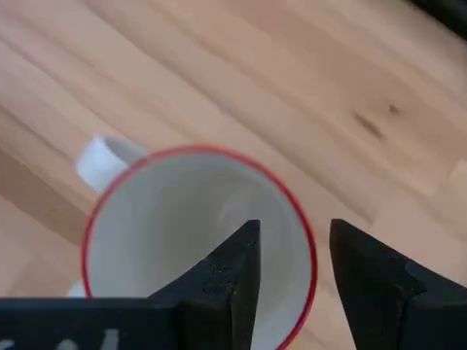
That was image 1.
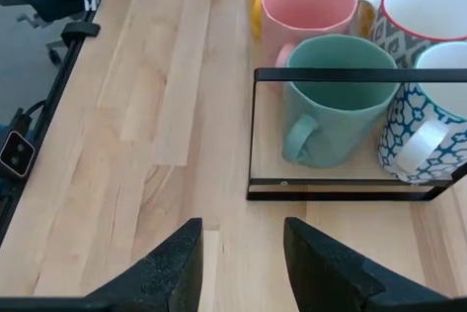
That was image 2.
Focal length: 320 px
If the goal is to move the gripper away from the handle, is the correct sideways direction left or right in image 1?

right

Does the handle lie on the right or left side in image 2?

right

